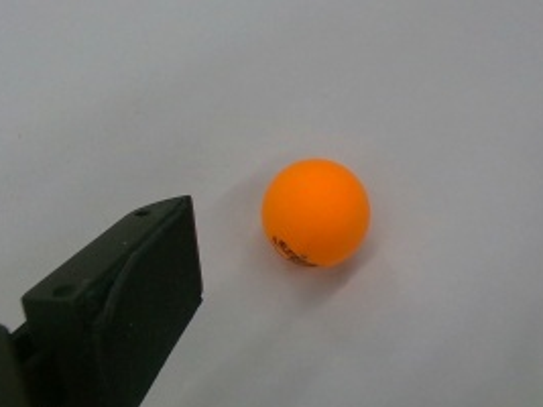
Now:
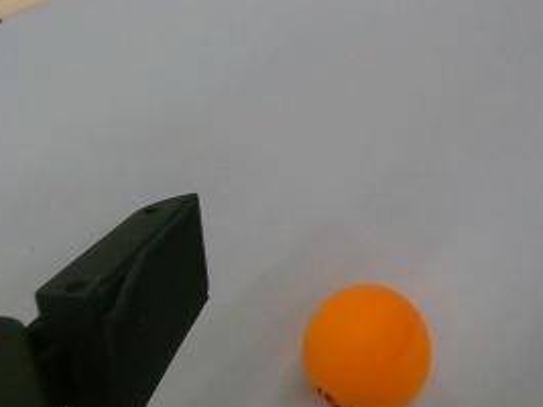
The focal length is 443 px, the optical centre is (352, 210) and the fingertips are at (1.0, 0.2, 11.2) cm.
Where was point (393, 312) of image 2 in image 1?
[341, 181]
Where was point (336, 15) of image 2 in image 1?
out of view
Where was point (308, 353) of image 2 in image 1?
[266, 206]
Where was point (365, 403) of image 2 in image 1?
[312, 246]
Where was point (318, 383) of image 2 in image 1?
[274, 233]
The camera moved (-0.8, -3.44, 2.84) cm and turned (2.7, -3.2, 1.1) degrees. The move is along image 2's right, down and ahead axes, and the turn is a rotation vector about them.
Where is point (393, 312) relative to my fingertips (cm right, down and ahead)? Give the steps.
Same point in image 1: (341, 181)
Lens distortion: small
With the camera's turn undone = (341, 181) rotated by (-2.7, 3.2, -1.1) degrees = (365, 202)
Shift in y = 202 - 312 = -110 px
Pixels from centre = 202 - 210 = -8 px
Depth = (focal length × move down - pixels from centre × move ahead) / shift = (443 × (-3.44) - (-8) × 2.84) / (-110) = (-1523.92 - (-22.72)) / (-110) = -1501.2 / (-110) = 13.6 cm
Right of the camera = (x - centre x) × depth / focal length = (393 - 352) × 13.6 / 443 = 1.3 cm
Down from the camera = (y - centre y) × depth / focal length = (312 - 210) × 13.6 / 443 = 3.1 cm
Offset = (right, down, depth) - fingertips = (1.3, 3.1, 13.6) - (1.0, 0.2, 11.2) = (0.3, 2.9, 2.4) cm
Would closing now pinch that exact spot? no
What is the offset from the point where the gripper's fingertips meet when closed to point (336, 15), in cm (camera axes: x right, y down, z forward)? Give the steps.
Same point in image 1: out of view, so can't triangulate
Depth ≈ 24.0 cm
Right of the camera = (x - centre x) × depth / focal length = (336 - 352) × 24.0 / 443 = -0.9 cm
Down from the camera = (y - centre y) × depth / focal length = (15 - 210) × 24.0 / 443 = -10.6 cm
Offset = (right, down, depth) - fingertips = (-0.9, -10.6, 24.0) - (1.0, 0.2, 11.2) = (-1.9, -10.8, 12.8) cm
Would closing now pinch that exact spot? no
